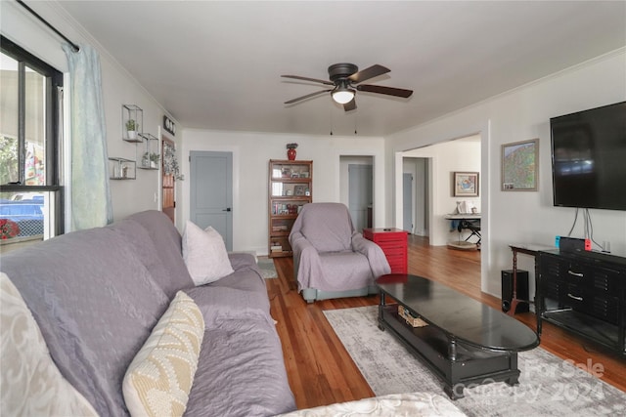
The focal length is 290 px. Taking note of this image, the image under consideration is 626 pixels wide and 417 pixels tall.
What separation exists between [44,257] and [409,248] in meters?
6.20

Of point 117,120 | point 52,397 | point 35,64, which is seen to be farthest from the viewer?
point 117,120

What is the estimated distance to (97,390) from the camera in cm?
77

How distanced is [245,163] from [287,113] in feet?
5.68

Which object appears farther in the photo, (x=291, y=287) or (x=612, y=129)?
(x=291, y=287)

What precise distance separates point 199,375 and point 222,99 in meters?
3.16

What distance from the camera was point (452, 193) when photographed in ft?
21.9

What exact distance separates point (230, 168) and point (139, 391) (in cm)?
497

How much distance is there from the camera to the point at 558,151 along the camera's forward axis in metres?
2.61

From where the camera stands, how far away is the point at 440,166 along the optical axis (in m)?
6.62

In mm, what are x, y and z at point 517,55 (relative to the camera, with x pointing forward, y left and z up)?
(2396, -1671, 1252)

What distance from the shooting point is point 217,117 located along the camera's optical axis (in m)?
4.43

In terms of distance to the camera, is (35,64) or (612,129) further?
(612,129)

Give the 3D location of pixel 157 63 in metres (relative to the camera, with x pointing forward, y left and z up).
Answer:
(2.57, 1.36, 1.27)

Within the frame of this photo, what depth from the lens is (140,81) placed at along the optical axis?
2.98 m

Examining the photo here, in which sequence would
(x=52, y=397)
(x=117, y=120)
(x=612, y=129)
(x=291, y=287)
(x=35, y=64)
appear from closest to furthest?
(x=52, y=397) < (x=35, y=64) < (x=612, y=129) < (x=117, y=120) < (x=291, y=287)

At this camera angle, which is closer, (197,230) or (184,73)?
(197,230)

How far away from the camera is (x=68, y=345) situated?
2.54 feet

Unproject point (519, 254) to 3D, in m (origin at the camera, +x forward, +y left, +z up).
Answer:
(3.23, -2.27, -0.51)

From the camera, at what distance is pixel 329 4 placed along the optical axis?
5.67 ft

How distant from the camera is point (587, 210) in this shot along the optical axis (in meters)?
2.56

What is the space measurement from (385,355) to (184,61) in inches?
114

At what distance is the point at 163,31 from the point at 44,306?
6.55 feet
